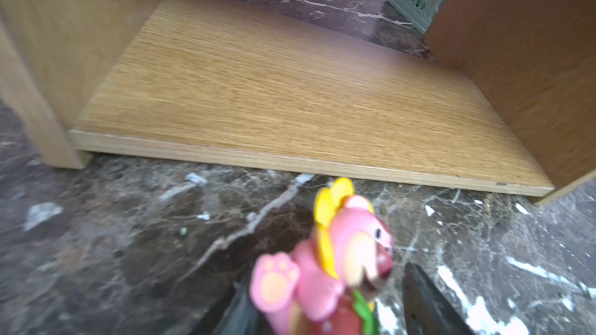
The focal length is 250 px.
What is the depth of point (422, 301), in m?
0.076
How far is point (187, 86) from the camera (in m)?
0.131
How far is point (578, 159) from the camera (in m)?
0.189
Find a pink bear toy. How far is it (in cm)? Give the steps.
Location: (301, 281)
Endpoints: (263, 312), (378, 219)
Apparent span = √((378 − 263)² + (312 − 219)²) = 148 px
Real span ≈ 4.8 cm
Depth = focal length × real span / apparent span = 250 × 4.8 / 148 = 8.1 cm
